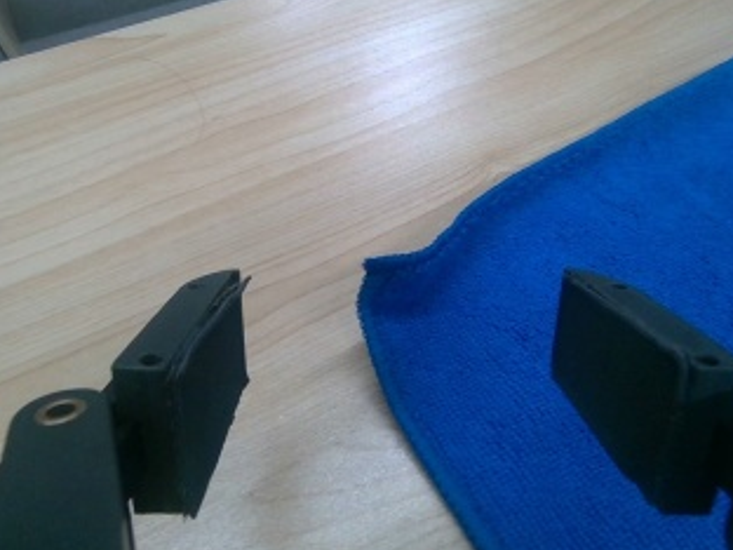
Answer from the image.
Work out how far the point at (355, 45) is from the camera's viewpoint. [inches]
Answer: 9.9 in
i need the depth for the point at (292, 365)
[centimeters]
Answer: 15.6 cm
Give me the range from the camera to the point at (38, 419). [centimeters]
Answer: 6.1 cm
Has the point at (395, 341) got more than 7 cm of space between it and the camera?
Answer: yes
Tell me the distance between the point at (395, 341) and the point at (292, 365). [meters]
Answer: 0.033 m
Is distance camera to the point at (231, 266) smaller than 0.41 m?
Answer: yes
